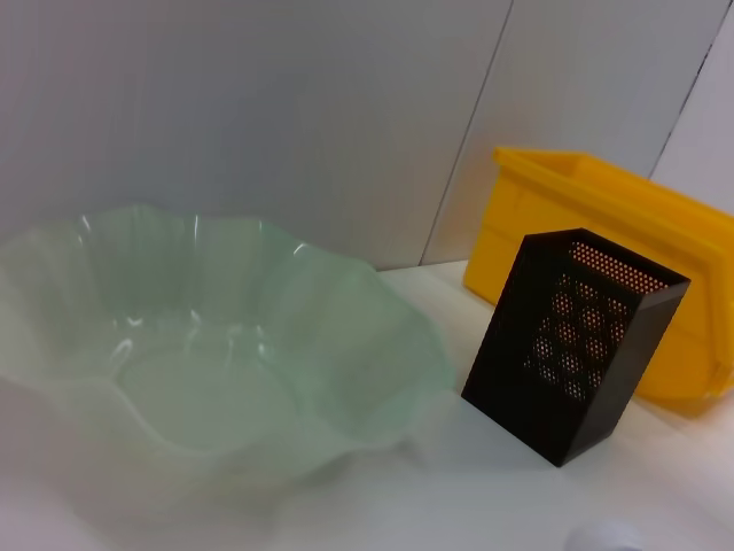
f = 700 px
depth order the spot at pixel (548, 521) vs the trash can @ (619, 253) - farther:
the trash can @ (619, 253)
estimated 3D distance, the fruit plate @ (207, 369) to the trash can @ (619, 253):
24.7 cm
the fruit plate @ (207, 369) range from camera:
37.0 cm
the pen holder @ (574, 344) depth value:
36.7 cm
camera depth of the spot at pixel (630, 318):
34.6 cm
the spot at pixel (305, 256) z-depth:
41.7 cm
